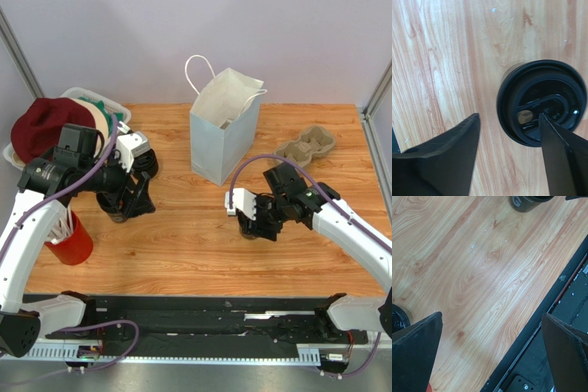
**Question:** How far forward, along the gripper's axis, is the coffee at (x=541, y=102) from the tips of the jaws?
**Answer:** ~0.4 inches.

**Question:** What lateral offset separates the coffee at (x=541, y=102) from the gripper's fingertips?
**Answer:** 1.1 inches right.

